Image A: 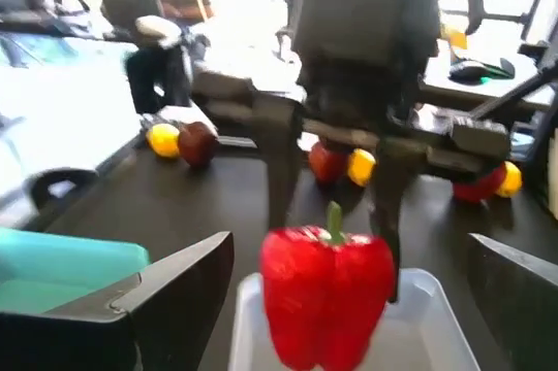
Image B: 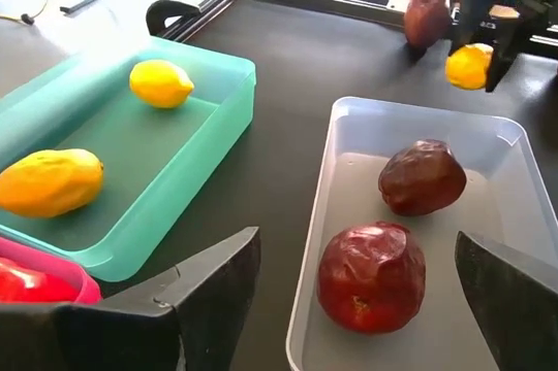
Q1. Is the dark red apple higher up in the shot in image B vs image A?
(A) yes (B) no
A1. (B)

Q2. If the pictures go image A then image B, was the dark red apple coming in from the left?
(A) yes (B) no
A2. (A)

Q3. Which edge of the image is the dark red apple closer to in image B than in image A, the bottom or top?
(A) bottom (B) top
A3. (A)

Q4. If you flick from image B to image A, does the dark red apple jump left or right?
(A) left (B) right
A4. (A)

